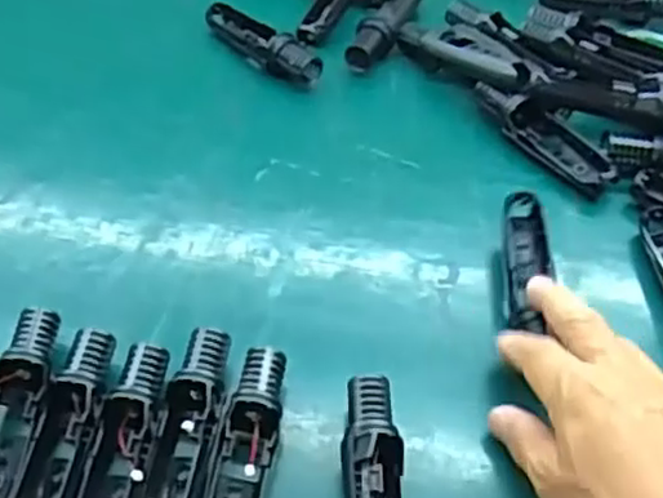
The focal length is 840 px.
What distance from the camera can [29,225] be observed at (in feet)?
1.804

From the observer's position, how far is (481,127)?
24.73 inches

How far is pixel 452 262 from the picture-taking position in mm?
537

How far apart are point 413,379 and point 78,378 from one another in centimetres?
18.6

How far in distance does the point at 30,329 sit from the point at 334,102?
0.981ft

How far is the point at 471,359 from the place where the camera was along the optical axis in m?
0.493

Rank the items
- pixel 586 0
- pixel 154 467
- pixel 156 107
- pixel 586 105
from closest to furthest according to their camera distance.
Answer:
1. pixel 154 467
2. pixel 586 105
3. pixel 156 107
4. pixel 586 0

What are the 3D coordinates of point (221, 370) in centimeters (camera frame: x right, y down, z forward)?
(-6.0, 6.7, 45.8)

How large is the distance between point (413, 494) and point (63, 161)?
0.342m

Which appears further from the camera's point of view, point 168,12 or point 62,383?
point 168,12

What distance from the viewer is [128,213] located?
563mm

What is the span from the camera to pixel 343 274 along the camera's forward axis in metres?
0.529

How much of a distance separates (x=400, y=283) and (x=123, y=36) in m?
0.357

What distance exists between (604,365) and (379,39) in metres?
0.345

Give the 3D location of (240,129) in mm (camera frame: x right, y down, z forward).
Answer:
(-68, -89, 623)

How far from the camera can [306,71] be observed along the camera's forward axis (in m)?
0.642

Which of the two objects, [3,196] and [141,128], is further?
[141,128]

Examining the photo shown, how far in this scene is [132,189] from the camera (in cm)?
57.9

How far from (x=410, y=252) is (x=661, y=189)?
17.5 centimetres

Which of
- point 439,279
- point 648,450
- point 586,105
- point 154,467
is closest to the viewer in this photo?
point 648,450

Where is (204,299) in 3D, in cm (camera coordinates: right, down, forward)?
(-7.7, 3.1, 50.8)

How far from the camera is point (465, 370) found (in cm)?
48.8

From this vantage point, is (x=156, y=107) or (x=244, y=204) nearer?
(x=244, y=204)
